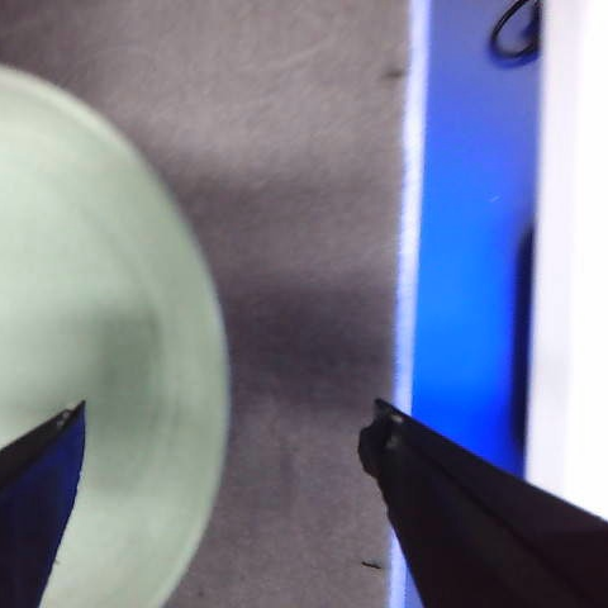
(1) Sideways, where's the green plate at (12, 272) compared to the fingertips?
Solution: 7.6 centimeters left.
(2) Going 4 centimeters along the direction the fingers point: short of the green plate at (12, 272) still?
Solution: Yes.
